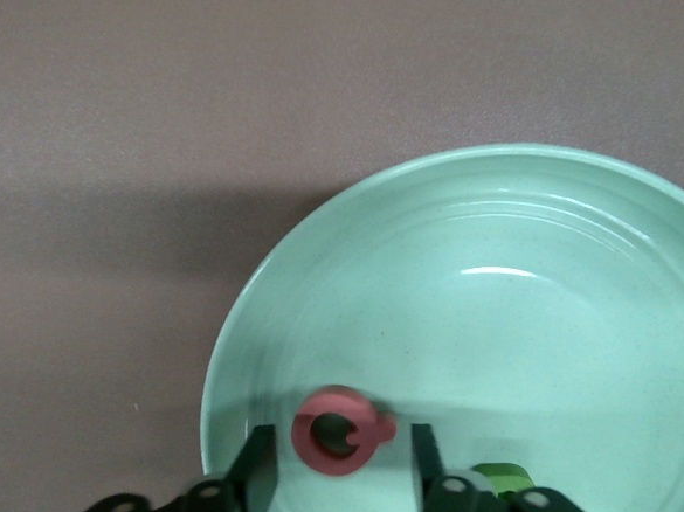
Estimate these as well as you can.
Query: Imagine arms parked at each side of the frame. Which arm, right or left, would need to stretch more to reach the mint green plate located at column 557, row 316? Return JSON.
Result: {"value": "left"}
Query: If the pink round letter located at column 309, row 444 and the green letter located at column 501, row 477 were packed in a box in reverse order from how the photo shows them, which side would the green letter located at column 501, row 477 be on, right or left? Return JSON.
Result: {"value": "left"}
Query: If the robot pushed the pink round letter located at column 309, row 444 sideways toward the green letter located at column 501, row 477, would it push to the left or right, as seen by the camera? Return JSON.
Result: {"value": "right"}
